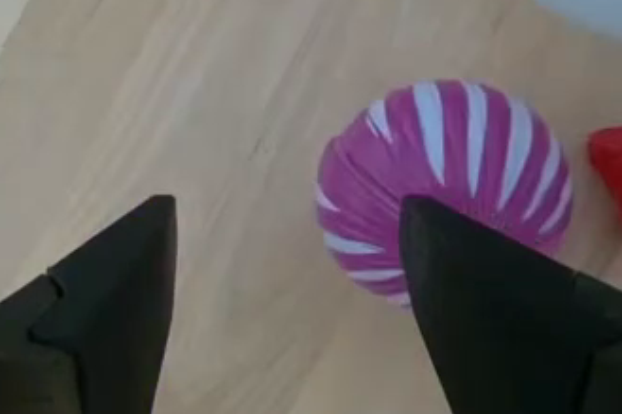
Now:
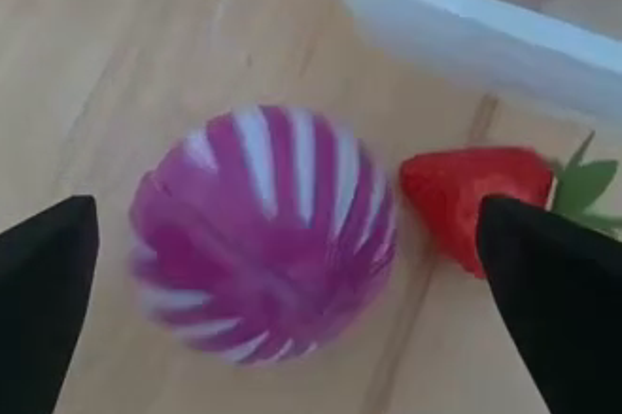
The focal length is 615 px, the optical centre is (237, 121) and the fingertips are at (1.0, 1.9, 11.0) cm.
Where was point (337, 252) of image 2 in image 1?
[502, 221]
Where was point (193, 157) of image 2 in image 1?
[372, 128]
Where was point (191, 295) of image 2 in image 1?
[364, 246]
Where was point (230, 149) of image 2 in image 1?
[406, 121]
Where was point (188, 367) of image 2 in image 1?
[362, 305]
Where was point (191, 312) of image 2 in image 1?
[363, 261]
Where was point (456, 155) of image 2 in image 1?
out of view
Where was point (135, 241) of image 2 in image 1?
[321, 197]
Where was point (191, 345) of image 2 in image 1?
[365, 287]
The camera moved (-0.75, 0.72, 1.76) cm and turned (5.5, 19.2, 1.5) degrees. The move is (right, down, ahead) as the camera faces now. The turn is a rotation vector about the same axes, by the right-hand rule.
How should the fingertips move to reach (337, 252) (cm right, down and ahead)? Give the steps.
Same point in image 1: (502, 221)
Lens distortion: small
With the camera's turn undone = (502, 221) rotated by (-5.5, -19.2, -1.5) degrees = (287, 269)
Disparity in x = 287 - 337 = -50 px
Pixels from centre = 287 - 237 = 50 px
Depth = (focal length * move right - pixels from centre * move ahead) / disparity = (615 * (-0.75) - 50 * 1.76) / (-50) = (-461.25 - 88) / (-50) = -549.25 / (-50) = 11.0 cm
Right of the camera = (x - centre x) * depth / focal length = (337 - 237) * 11.0 / 615 = 1.8 cm
Down from the camera = (y - centre y) * depth / focal length = (252 - 121) * 11.0 / 615 = 2.3 cm
Offset = (right, down, depth) - fingertips = (1.8, 2.3, 11.0) - (1.0, 1.9, 11.0) = (0.8, 0.4, 0.0) cm
Is that point where the fingertips would close? yes
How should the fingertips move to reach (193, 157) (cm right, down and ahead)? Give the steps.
Same point in image 1: (372, 128)
Lens distortion: small
With the camera's turn undone = (372, 128) rotated by (-5.5, -19.2, -1.5) degrees = (164, 186)
Disparity in x = 164 - 193 = -29 px
Pixels from centre = 164 - 237 = -73 px
Depth = (focal length * move right - pixels from centre * move ahead) / disparity = (615 * (-0.75) - (-73) * 1.76) / (-29) = (-461.25 - (-128.48)) / (-29) = -332.77 / (-29) = 11.5 cm
Right of the camera = (x - centre x) * depth / focal length = (193 - 237) * 11.5 / 615 = -0.8 cm
Down from the camera = (y - centre y) * depth / focal length = (157 - 121) * 11.5 / 615 = 0.7 cm
Offset = (right, down, depth) - fingertips = (-0.8, 0.7, 11.5) - (1.0, 1.9, 11.0) = (-1.8, -1.2, 0.5) cm
Is that point where the fingertips would close? maybe
